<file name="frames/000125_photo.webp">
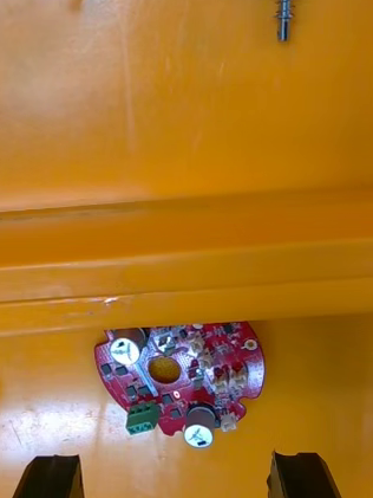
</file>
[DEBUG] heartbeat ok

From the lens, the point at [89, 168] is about 22.4 cm away.
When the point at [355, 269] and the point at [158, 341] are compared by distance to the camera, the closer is the point at [355, 269].
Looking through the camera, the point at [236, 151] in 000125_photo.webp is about 22.2 cm away.
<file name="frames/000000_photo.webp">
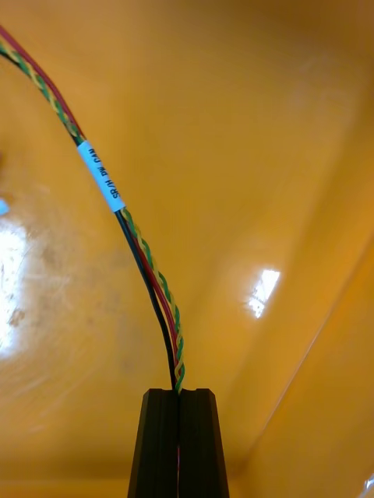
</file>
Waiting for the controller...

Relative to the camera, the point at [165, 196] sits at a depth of 13.6 cm.
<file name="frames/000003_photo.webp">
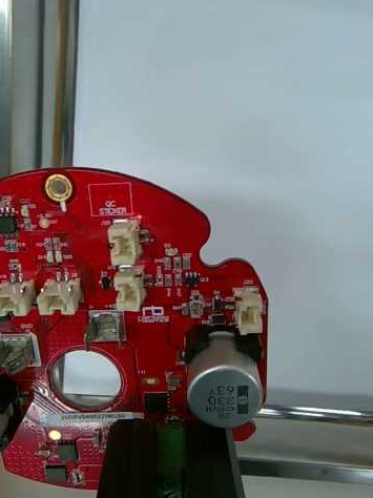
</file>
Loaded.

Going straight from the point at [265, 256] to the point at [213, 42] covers 9.5 cm.
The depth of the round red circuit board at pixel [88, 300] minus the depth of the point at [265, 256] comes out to -9.6 cm.
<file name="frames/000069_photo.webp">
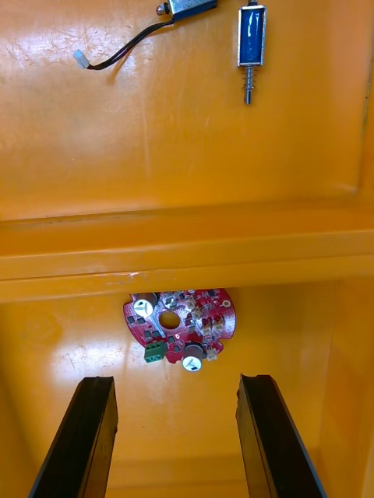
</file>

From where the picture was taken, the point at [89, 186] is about 22.4 cm away.
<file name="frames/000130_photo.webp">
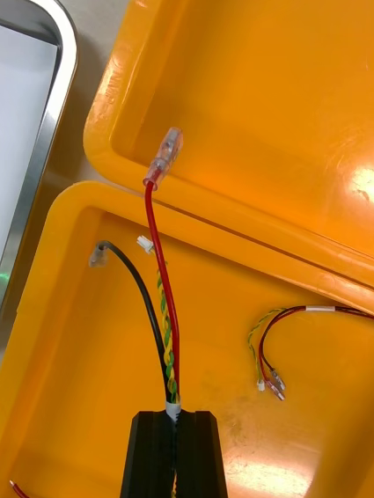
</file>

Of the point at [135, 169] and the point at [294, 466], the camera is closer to the point at [135, 169].
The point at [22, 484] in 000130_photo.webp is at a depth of 30.2 cm.
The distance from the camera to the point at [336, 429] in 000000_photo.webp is 17.1 cm.
